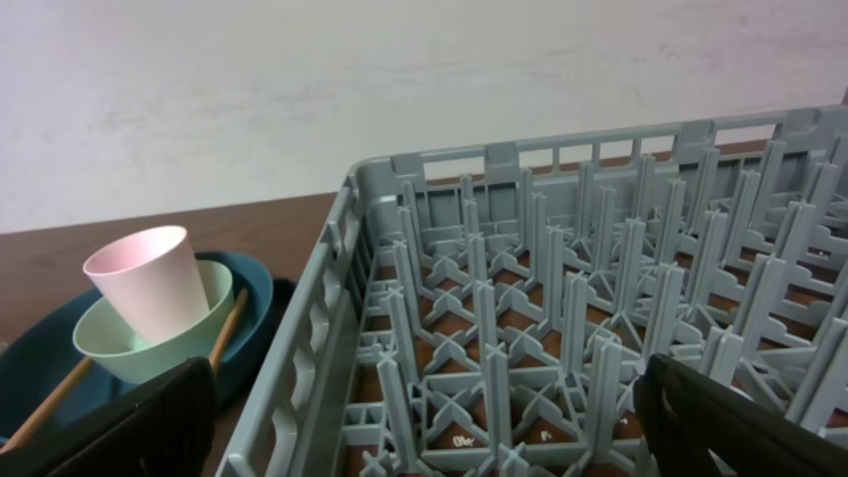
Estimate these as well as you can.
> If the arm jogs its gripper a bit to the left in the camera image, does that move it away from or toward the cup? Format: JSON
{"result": "toward"}
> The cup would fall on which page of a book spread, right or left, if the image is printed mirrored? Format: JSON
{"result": "right"}
